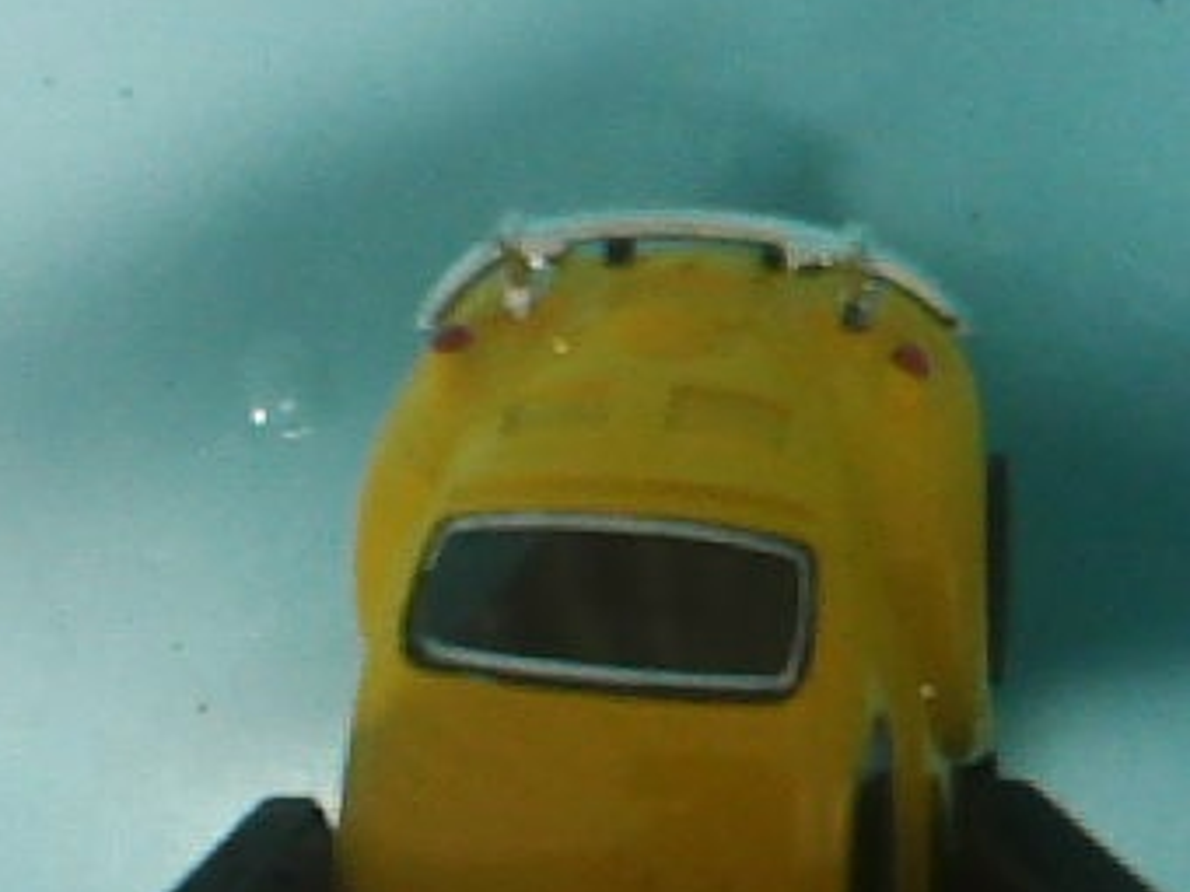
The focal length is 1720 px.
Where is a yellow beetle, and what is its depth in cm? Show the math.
Pixel: (673, 526)
Edges: (345, 810), (947, 822)
Size in pixels = √((947 − 345)² + (822 − 810)²) = 602 px
Physical size ≈ 4.1 cm
Depth = focal length × physical size / size in pixels = 1720 × 4.1 / 602 = 11.7 cm
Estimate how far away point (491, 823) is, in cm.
10.6
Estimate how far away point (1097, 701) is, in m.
0.162
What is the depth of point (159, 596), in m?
0.166
